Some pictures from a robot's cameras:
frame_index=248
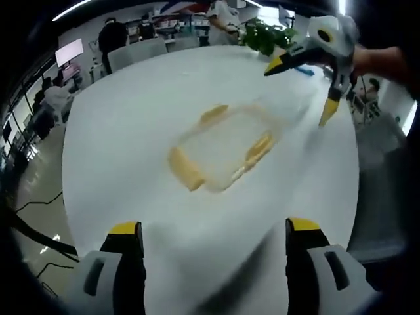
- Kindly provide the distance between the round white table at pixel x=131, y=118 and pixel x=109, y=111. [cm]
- Roughly 12.2cm
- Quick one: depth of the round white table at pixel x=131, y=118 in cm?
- Roughly 26.5cm
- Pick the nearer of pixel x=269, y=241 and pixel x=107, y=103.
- Pixel x=269, y=241
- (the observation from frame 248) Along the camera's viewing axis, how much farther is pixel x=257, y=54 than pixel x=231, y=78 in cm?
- Roughly 39.6cm
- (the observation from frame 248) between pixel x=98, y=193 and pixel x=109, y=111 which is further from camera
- Pixel x=109, y=111
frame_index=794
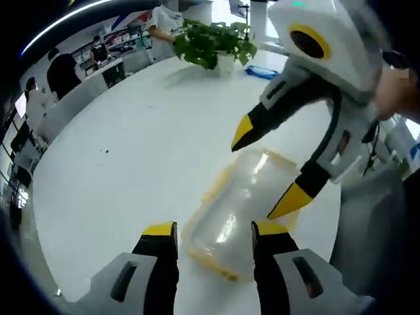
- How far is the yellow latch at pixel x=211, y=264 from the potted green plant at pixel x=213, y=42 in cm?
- Roughly 64.5cm
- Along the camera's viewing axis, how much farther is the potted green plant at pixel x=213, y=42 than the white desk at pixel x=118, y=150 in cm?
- Roughly 8.9cm
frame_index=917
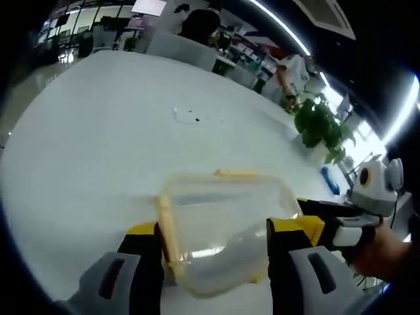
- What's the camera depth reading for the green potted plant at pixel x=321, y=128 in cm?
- Roughly 45.2cm
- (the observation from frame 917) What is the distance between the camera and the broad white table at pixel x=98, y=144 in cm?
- Roughly 16.1cm
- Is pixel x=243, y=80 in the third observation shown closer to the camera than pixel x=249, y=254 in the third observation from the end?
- No
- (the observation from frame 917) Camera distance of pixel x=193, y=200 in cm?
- Roughly 17.0cm
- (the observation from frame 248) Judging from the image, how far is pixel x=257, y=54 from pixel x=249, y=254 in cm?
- Roughly 113.8cm
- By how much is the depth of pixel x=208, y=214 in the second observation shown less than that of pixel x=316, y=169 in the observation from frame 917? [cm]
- 33.0cm
